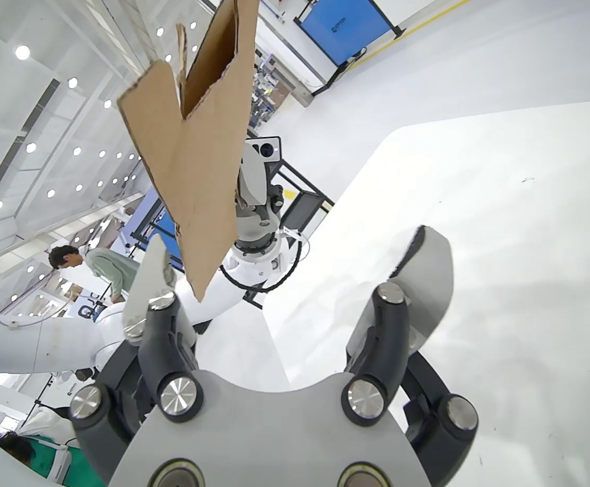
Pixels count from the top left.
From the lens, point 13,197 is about 359.3 centimetres away.
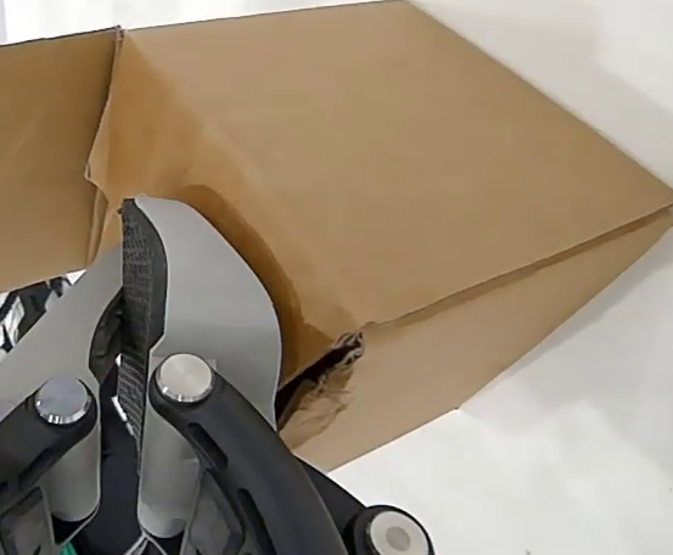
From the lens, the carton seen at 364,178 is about 10.6 centimetres away.
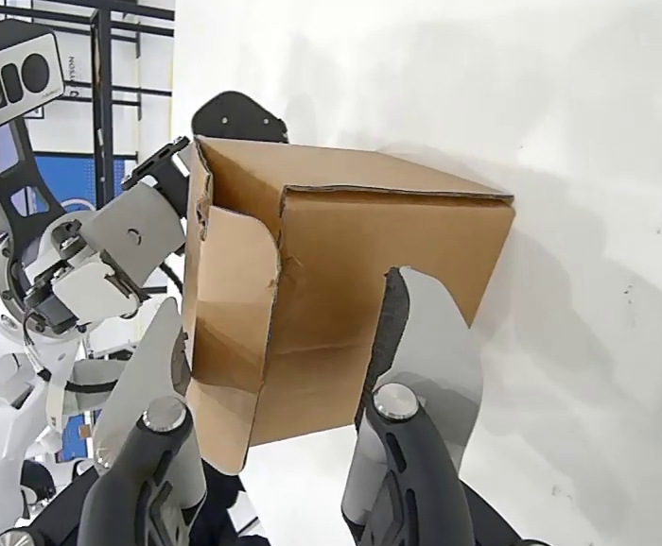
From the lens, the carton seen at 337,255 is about 12.0 centimetres away.
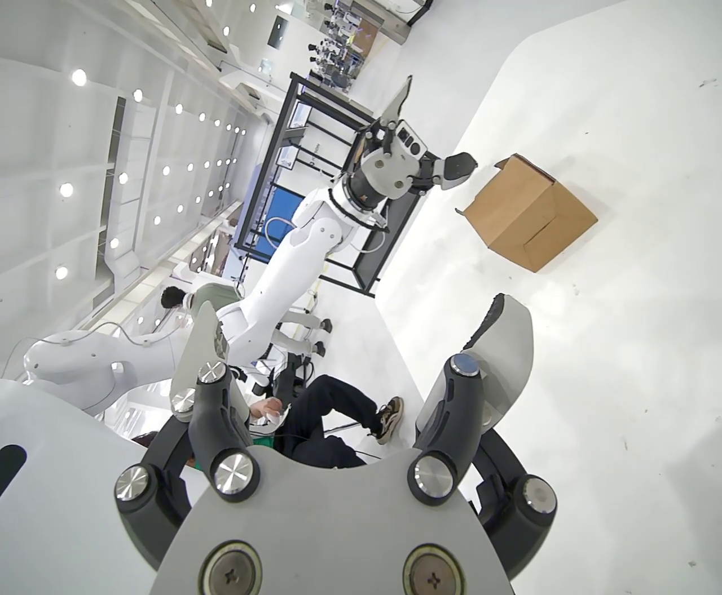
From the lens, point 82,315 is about 395.9 centimetres away.
